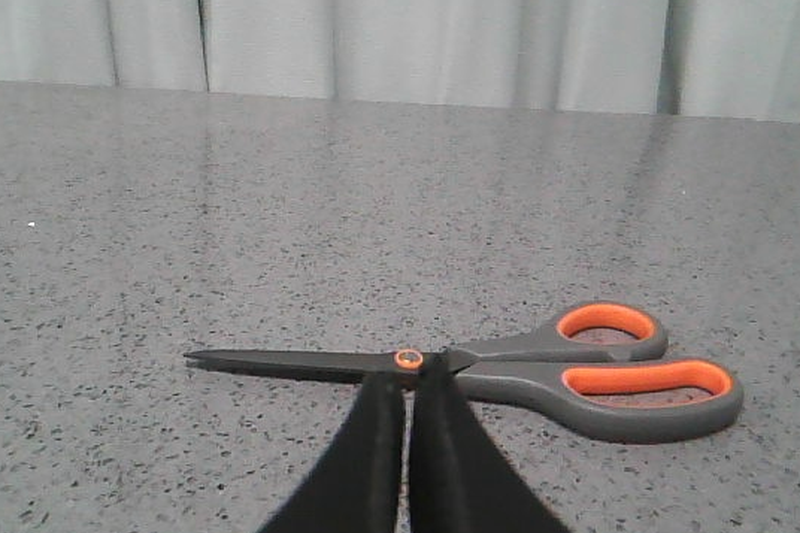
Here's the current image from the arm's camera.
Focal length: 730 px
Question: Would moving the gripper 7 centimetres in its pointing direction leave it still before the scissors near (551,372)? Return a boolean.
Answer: true

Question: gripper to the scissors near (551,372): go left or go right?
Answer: right

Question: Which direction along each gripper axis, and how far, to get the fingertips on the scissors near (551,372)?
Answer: 5.3 centimetres right; 7.6 centimetres down; 13.3 centimetres forward

